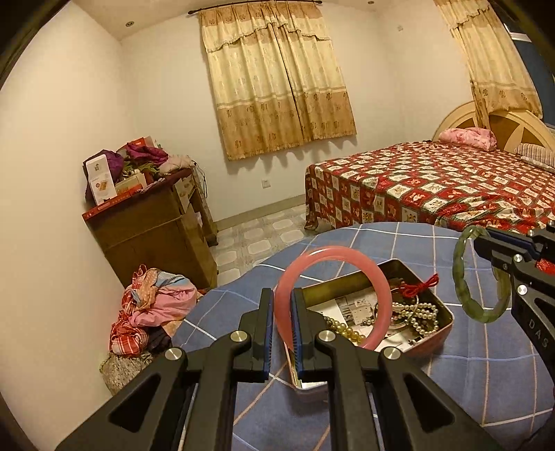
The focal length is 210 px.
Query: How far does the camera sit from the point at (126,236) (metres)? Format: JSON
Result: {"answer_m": 0.981}
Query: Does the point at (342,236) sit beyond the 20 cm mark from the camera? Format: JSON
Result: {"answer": true}
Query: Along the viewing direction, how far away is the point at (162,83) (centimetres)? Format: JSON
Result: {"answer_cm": 151.9}
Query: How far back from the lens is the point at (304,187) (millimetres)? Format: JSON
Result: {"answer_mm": 2438}
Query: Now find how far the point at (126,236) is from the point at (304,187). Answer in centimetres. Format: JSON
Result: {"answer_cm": 194.5}
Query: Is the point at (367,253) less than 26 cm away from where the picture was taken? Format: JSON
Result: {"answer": false}
